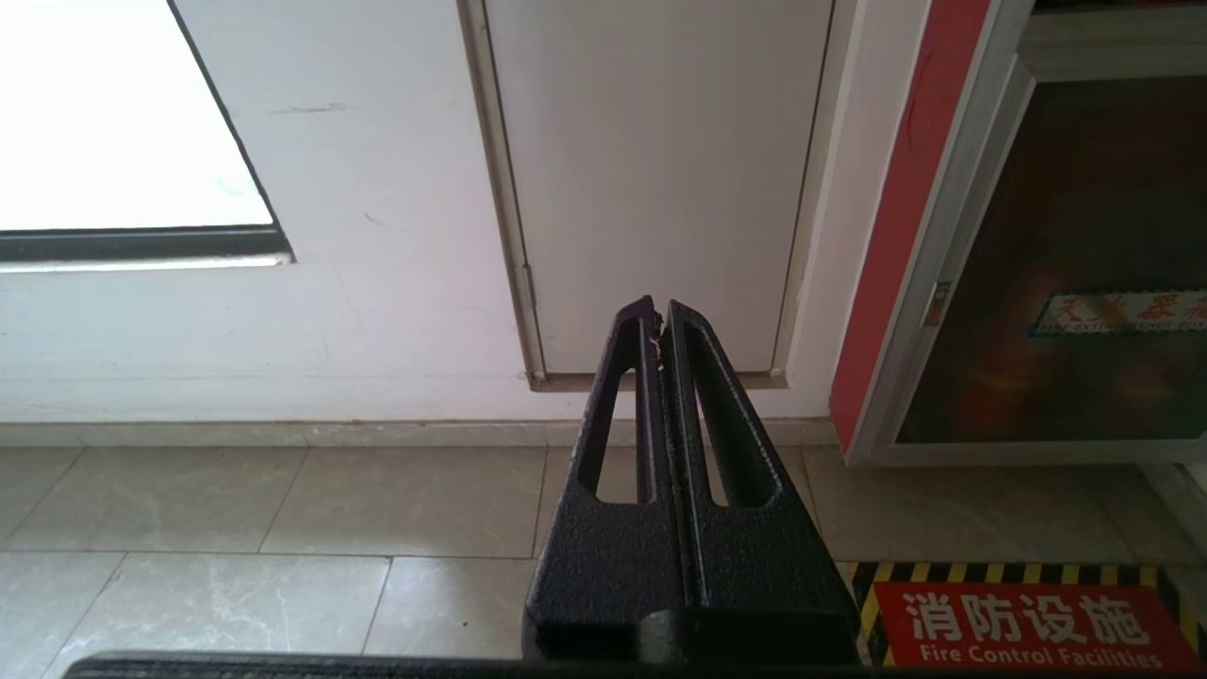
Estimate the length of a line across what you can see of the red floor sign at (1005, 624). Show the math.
Actual size ≈ 52.7 cm
Edge pixels: (877, 624), (1178, 626)
Size in the image = sqrt((1178 - 877)^2 + (626 - 624)^2) = 301 px
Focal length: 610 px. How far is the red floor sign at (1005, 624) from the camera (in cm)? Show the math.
Depth = focal length * actual size / size in the image = 610 * 52.7 / 301 = 106.8 cm
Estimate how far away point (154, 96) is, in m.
1.053
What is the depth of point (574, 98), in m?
0.977
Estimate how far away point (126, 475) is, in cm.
151.2
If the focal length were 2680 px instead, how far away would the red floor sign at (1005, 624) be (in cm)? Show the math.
Depth = focal length * actual size / size in the image = 2680 * 52.7 / 301 = 469.2 cm
